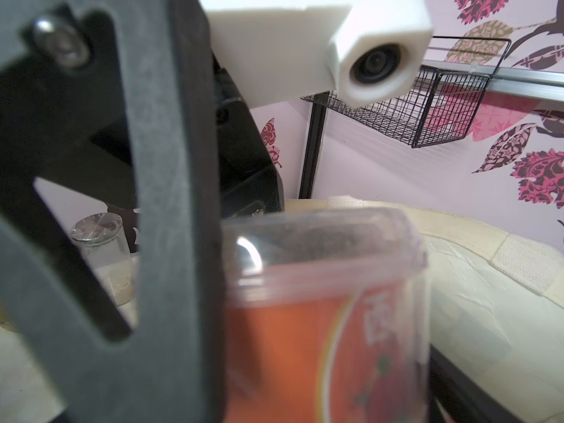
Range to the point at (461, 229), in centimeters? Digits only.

23.5

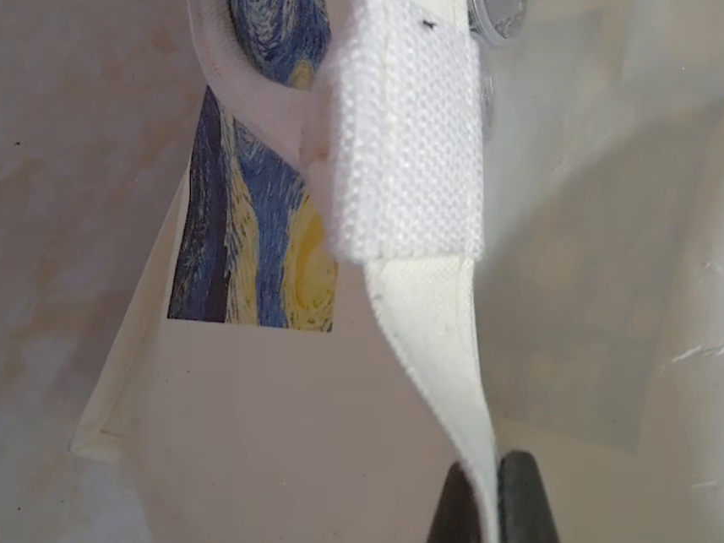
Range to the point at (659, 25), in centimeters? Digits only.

24.5

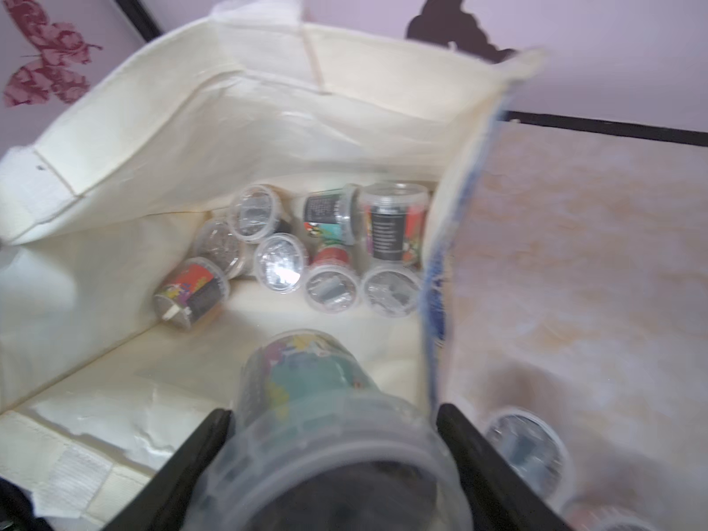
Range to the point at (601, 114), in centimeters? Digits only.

43.7

